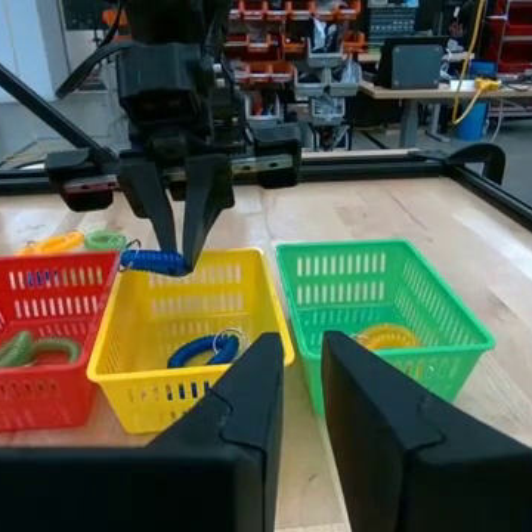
Q1. Looking at the image, is the blue keychain @ (152, 262) situated on the gripper's left or right? Tell me briefly.
A1. I'd say left.

Q2. Looking at the image, is the yellow basket @ (132, 392) situated on the gripper's left or right? Tell me briefly.
A2. I'd say left.

Q3. From the gripper's perspective, how far above or below its aim is the yellow basket @ (132, 392)? [meters] Tell me briefly.
A3. 0.094 m down.

